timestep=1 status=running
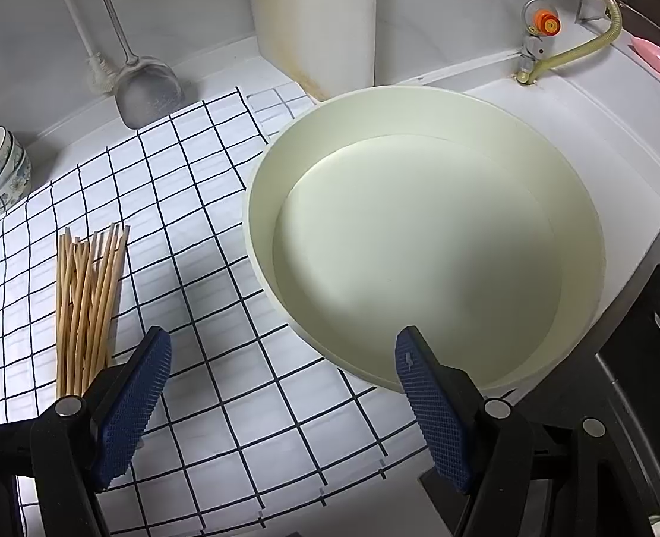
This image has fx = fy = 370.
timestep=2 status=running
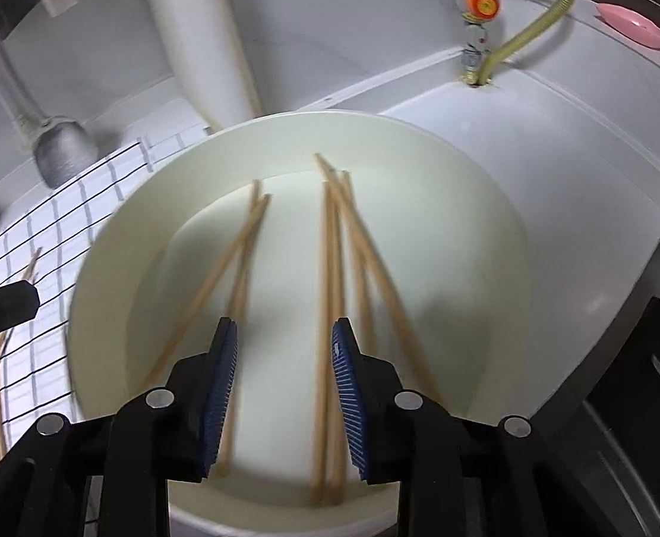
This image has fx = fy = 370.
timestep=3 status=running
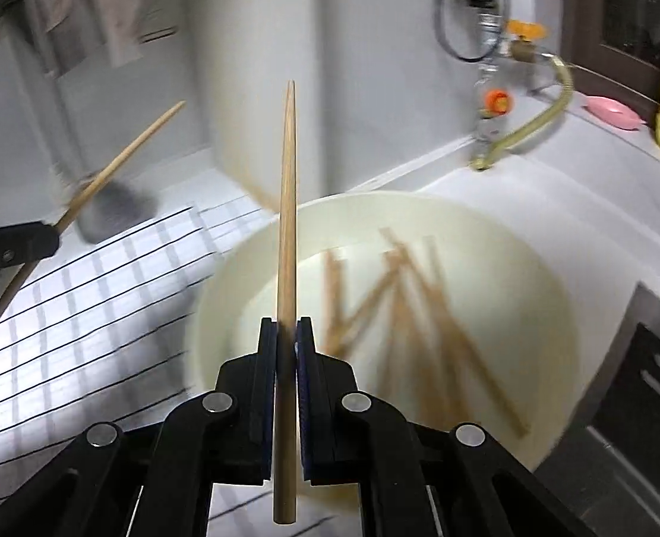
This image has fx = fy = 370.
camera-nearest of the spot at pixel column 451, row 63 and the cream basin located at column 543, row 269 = The cream basin located at column 543, row 269.
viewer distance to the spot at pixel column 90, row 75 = 37 cm.
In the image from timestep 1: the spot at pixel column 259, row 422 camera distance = 26 cm.
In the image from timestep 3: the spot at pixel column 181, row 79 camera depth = 46 cm.
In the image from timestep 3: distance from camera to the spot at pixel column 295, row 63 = 29 cm.
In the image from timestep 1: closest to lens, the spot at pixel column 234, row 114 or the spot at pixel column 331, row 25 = The spot at pixel column 331, row 25.
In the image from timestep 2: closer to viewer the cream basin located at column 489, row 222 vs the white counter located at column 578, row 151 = The cream basin.
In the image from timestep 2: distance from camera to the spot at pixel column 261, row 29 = 26 cm.
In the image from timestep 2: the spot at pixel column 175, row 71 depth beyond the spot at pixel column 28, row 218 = 9 cm.
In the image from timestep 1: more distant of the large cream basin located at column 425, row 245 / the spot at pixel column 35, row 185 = The spot at pixel column 35, row 185.
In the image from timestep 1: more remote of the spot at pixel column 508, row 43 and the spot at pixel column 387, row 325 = The spot at pixel column 508, row 43.
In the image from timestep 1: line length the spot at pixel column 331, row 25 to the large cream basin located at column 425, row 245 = 25 cm.
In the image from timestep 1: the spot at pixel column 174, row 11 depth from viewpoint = 40 cm.
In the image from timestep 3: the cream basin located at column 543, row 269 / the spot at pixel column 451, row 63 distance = 31 cm.
